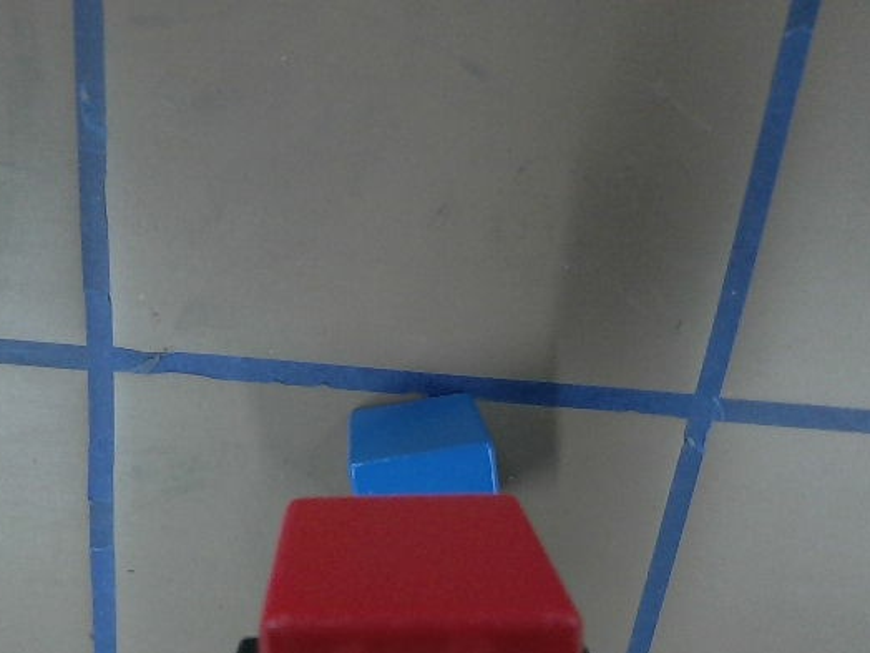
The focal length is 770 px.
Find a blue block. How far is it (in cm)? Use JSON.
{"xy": [425, 447], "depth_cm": 26.0}
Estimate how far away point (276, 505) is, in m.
0.318
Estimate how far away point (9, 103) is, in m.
0.264
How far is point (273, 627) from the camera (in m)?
0.121
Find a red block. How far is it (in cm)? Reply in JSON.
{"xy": [422, 647], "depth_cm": 12.0}
